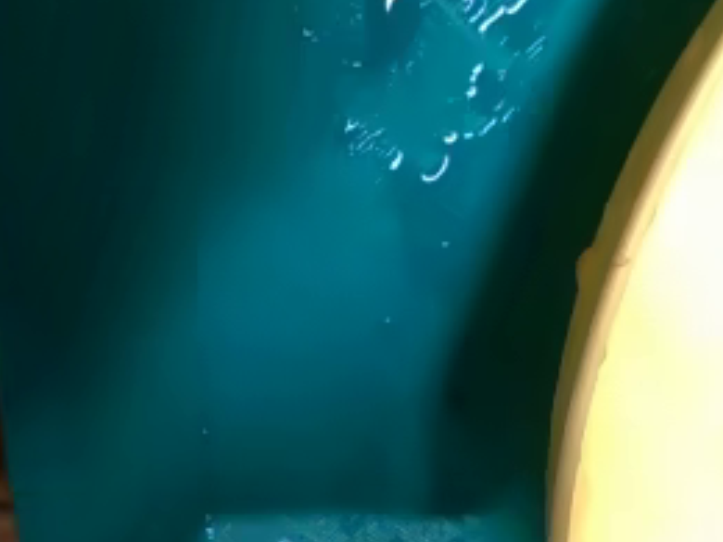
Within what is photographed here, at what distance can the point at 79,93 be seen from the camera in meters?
0.087

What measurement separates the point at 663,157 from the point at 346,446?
0.153ft

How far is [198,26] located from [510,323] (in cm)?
4.3

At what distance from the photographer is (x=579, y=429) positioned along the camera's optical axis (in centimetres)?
10.1

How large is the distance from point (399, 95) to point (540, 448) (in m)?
0.045

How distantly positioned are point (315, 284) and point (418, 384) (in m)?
0.016

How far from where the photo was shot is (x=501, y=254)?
9.7 centimetres

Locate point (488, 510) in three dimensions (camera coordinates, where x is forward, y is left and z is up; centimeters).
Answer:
(10.7, -1.5, -2.9)

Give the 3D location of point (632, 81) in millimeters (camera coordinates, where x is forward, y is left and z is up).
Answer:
(93, -28, 20)

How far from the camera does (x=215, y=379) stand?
0.317 ft

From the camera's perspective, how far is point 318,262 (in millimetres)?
94

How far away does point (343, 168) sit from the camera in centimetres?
9.2

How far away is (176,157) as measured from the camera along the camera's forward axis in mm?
89

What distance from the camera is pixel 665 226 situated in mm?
96

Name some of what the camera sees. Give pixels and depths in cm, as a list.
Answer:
- tray floor [223, 220]: 9.1 cm
